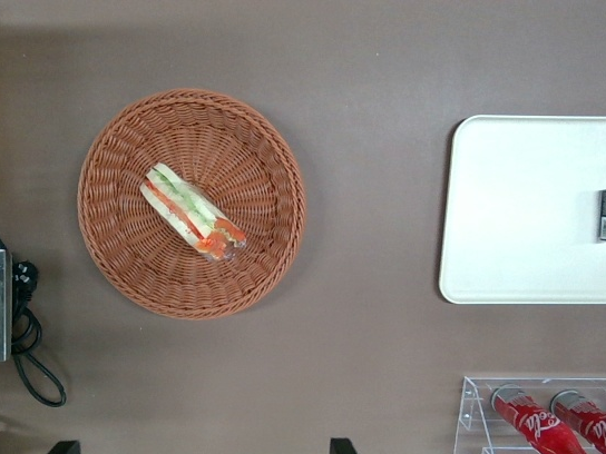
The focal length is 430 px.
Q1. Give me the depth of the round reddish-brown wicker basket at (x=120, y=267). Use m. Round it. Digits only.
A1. 0.58

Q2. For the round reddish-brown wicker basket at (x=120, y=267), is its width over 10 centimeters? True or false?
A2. True

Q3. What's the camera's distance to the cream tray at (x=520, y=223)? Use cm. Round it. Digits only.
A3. 62

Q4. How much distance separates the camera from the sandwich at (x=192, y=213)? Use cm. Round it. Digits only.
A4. 50

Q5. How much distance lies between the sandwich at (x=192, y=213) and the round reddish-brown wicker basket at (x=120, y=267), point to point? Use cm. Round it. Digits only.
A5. 15

